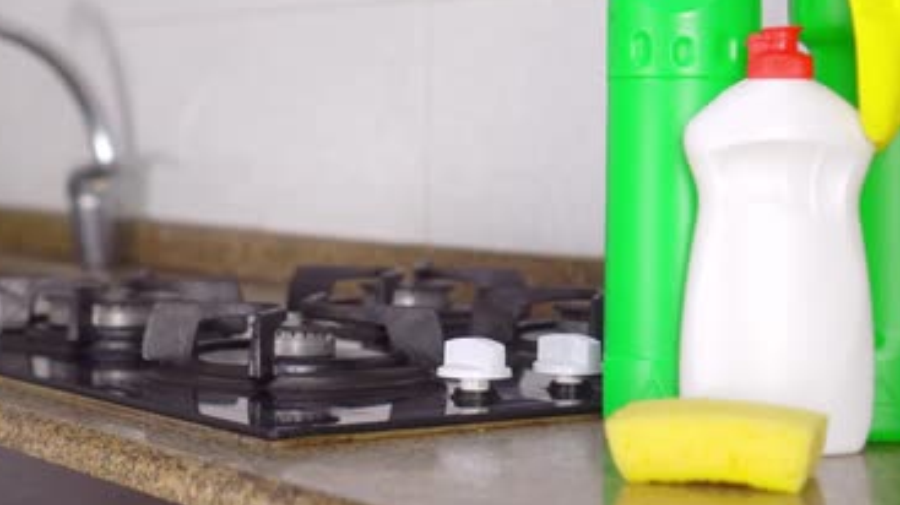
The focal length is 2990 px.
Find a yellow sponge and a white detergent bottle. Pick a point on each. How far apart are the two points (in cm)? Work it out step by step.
Yellow sponge: at (717, 442), depth ≈ 135.4 cm
White detergent bottle: at (778, 243), depth ≈ 142.4 cm
Offset in the image plane ≈ 9.5 cm
Depth offset = 142.4 − 135.4 = 7.0 cm
Distance = √(offset in the image plane² + depth offset²) = √(9.5² + 7.0²) = 11.8 cm
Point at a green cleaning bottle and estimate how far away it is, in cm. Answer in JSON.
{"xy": [653, 113], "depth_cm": 147.4}
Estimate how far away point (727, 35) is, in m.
1.466
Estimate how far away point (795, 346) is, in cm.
142.5
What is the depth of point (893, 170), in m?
1.490
